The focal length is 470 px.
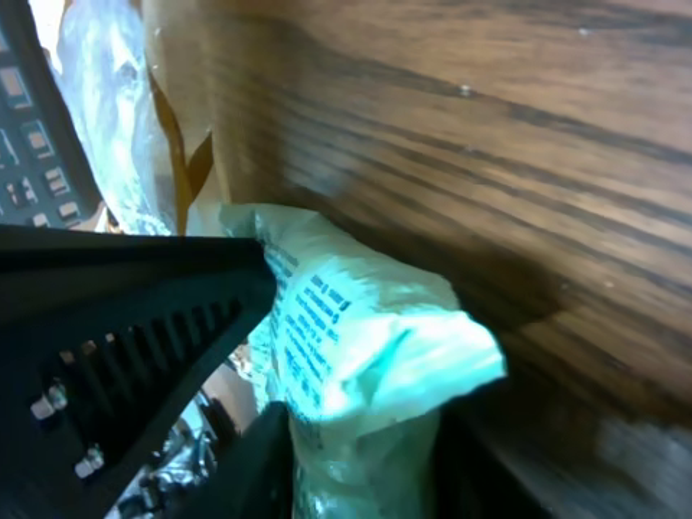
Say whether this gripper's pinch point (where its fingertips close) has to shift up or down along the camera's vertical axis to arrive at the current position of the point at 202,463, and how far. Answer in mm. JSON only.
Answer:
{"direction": "down", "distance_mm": 166}

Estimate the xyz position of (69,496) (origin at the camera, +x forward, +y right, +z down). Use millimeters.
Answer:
(99, -56, 49)

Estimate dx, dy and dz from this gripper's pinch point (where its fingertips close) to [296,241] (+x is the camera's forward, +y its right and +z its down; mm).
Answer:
(17, -17, -39)

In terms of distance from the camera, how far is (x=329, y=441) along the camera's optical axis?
0.254 ft

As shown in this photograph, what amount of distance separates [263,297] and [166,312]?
0.090 ft

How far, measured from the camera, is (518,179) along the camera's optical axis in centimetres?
6.4

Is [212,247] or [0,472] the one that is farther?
[212,247]

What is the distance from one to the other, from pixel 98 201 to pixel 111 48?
298mm

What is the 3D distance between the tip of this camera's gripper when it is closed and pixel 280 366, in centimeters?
2.6

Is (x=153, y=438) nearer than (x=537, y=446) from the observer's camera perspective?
No

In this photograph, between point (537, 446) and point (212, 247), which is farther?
point (212, 247)

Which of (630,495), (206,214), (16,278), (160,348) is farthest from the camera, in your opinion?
(206,214)

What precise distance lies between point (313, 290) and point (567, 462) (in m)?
0.055

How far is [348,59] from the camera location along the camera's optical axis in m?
0.087

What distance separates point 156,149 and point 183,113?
1.3 cm

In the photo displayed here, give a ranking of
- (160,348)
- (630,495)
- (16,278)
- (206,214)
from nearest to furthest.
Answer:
(630,495) → (16,278) → (160,348) → (206,214)

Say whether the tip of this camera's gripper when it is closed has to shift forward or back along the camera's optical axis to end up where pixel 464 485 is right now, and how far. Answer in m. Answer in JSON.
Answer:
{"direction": "back", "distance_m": 0.028}

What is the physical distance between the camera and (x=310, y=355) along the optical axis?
0.087m

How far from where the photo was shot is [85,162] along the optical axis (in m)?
0.384

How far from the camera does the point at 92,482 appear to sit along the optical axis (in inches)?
4.08

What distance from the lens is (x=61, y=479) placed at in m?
0.097

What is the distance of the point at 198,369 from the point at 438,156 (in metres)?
0.083

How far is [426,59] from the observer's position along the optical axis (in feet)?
0.232

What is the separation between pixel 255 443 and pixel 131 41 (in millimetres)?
116

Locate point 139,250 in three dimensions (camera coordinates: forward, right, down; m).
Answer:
(0.111, -0.048, -0.002)

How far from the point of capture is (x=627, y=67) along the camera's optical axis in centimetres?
4.7

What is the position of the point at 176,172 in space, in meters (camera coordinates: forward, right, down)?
(0.145, -0.051, -0.027)
